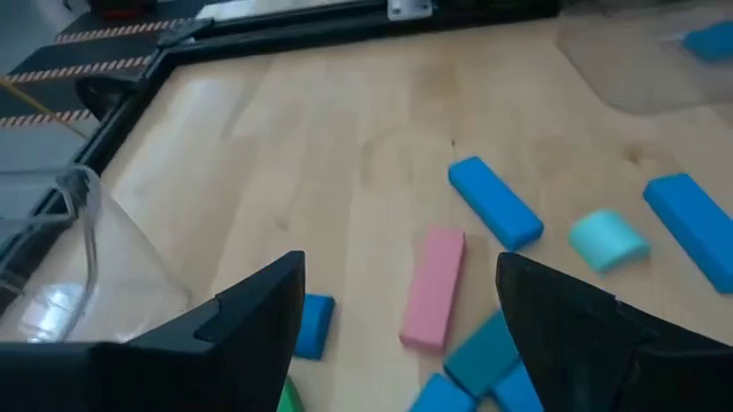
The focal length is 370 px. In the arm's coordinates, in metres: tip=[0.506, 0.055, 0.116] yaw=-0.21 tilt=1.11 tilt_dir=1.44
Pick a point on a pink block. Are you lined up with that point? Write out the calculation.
Pink block: at (424, 332)
Where the gripper would land if it went straight down: (423, 387)
Error right in the image ≈ 0.003 m
Error up in the image ≈ 0.027 m
Image right, in the arm's axes = (cos(yaw), sin(yaw)) = (cos(-0.21), sin(-0.21)) = (0.978, -0.208)
Image up, in the arm's axes = (-sin(yaw), cos(yaw)) = (0.208, 0.978)
Move = error right × image right + error up × image up = 0.003 × (0.978, -0.208) + 0.027 × (0.208, 0.978) = (0.009, 0.026) m
New position = tip + move = (0.506, 0.055) + (0.009, 0.026) = (0.515, 0.081) m
Distance to move = √(0.009² + 0.026²) = 0.028 m
Lined up (within 0.02 m)? 0.028 ≥ 0.02, so no
